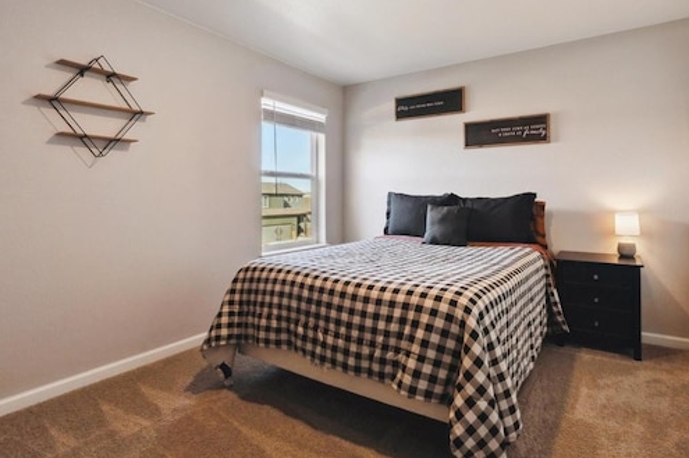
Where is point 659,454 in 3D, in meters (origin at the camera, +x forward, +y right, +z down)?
(1.46, 1.30, 0.92)

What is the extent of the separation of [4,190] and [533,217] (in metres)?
3.38

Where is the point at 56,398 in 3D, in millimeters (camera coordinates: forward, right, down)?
(2229, -1556, 920)

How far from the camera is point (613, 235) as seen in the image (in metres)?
2.74

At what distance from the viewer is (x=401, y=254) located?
247cm

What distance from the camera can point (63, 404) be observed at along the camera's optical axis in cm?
216

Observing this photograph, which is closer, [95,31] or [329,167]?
[95,31]

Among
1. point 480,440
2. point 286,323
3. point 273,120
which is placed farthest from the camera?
point 273,120

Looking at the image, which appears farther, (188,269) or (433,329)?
(188,269)

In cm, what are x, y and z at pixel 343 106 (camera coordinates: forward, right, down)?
(422, 0, -142)

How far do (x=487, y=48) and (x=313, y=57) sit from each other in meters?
1.54

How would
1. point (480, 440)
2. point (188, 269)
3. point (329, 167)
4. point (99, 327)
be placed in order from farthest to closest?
1. point (329, 167)
2. point (188, 269)
3. point (99, 327)
4. point (480, 440)

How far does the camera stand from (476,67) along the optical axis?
3.28m

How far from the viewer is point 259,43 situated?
310cm

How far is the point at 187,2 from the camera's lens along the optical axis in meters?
2.47

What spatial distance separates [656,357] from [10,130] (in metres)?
4.07

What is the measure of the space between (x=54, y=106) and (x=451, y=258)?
2.45 metres

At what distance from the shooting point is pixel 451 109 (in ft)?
11.3

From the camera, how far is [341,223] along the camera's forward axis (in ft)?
14.1

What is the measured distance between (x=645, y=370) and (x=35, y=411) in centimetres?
343

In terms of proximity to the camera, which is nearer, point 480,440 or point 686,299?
point 480,440

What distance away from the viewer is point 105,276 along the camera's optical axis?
8.02ft

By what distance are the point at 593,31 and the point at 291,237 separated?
3.15 metres
